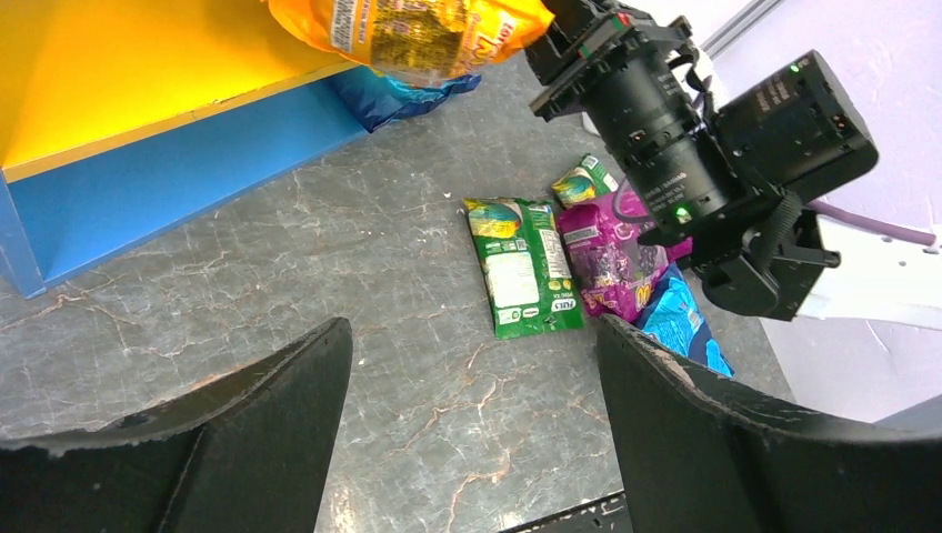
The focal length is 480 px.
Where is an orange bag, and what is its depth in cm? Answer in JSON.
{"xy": [427, 41], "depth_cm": 27.2}
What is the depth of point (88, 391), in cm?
30.9
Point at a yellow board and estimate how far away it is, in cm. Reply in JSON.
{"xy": [122, 67], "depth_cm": 26.6}
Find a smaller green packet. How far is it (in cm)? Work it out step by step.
Position in the image: (528, 277)
Edges: (510, 199), (542, 332)
Span in pixels = √((542 - 510)² + (332 - 199)²) = 137 px
Actual span ≈ 15.9 cm
Distance = focal length · actual span / span in pixels = 480 · 15.9 / 137 = 55.7 cm
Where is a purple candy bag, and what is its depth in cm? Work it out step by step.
Position in the image: (619, 267)
Edges: (599, 198), (638, 315)
Span in pixels = √((638 - 599)² + (315 - 198)²) = 123 px
Actual span ≈ 14.9 cm
Distance = focal length · actual span / span in pixels = 480 · 14.9 / 123 = 58.1 cm
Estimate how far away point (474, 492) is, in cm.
42.0
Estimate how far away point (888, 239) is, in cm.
29.5
